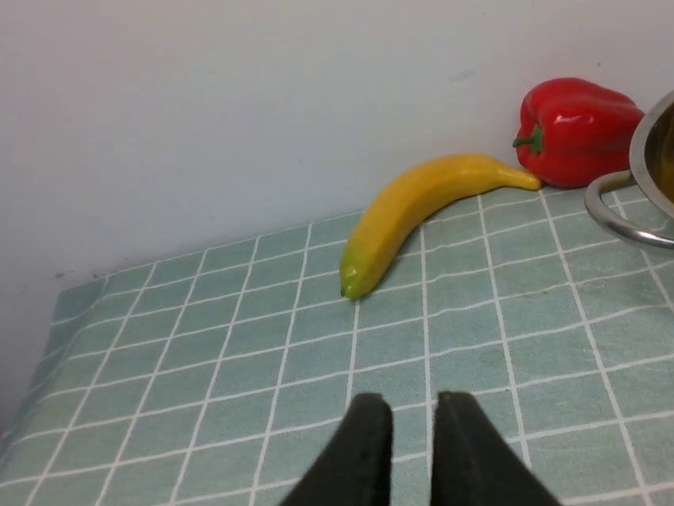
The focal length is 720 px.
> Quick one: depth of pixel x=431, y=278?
47.7 centimetres
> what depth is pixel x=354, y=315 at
47.0 centimetres
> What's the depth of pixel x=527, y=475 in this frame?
8.7 centimetres
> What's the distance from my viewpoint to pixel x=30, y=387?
51.9 centimetres
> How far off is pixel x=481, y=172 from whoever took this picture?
53.8 centimetres
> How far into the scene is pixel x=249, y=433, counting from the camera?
40.6 centimetres
